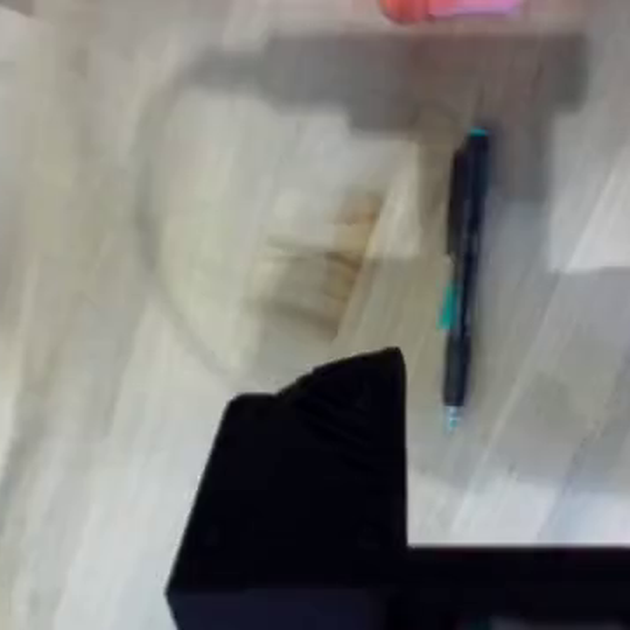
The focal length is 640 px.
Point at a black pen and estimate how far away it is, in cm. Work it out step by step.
Location: (471, 158)
Edge pixels: (446, 427), (474, 127)
Size in pixels = sqrt((474 - 446)^2 + (427 - 127)^2) = 301 px
Real size ≈ 14.4 cm
Distance = focal length * real size / size in pixels = 640 * 14.4 / 301 = 30.6 cm
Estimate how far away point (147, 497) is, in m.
0.333
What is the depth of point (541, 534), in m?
0.341
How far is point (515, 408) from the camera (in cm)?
32.2
